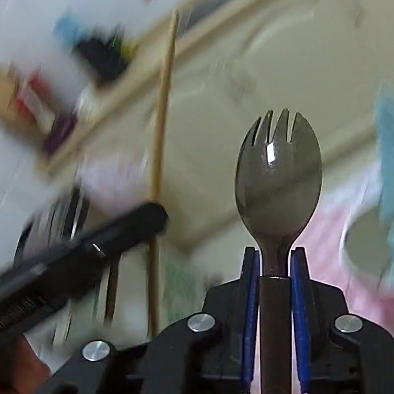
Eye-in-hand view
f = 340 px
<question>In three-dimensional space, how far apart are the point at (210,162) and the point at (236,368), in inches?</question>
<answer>48.8in</answer>
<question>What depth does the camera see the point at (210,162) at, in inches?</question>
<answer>I'd say 51.3in.</answer>
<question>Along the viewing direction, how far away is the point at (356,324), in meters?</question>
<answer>About 0.078m from the camera.</answer>
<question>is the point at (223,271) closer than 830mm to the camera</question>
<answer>No.</answer>
